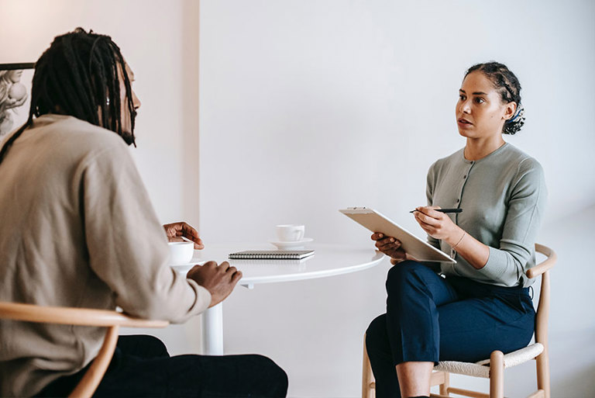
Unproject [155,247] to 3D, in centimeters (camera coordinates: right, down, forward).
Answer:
(-23, 8, 88)

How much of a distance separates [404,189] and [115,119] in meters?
1.50

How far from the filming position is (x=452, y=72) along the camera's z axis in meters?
2.29

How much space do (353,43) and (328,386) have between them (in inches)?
59.4

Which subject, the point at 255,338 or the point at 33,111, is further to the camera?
the point at 255,338

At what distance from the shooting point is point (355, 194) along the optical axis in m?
2.33

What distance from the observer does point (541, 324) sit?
164 cm

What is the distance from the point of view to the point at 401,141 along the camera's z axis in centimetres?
232

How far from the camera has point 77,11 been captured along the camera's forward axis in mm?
2502

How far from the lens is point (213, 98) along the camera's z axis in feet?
7.79

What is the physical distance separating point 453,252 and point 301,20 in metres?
1.23

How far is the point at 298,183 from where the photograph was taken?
2.36 metres

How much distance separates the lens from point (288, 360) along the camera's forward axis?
2.41 metres

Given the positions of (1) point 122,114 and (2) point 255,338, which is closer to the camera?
(1) point 122,114

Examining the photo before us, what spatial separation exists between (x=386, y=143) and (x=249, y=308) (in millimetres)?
944

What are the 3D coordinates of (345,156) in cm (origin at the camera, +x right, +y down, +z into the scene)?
(21, -18, 234)

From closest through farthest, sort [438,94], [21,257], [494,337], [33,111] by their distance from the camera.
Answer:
[21,257] < [33,111] < [494,337] < [438,94]

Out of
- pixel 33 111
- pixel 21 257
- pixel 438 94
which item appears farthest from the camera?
pixel 438 94

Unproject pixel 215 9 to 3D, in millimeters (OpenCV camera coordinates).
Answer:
(-355, -820, 2352)

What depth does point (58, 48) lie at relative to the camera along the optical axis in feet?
3.31

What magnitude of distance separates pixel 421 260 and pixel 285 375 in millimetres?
759

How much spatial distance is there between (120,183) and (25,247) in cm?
18

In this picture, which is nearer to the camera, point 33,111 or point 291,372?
point 33,111
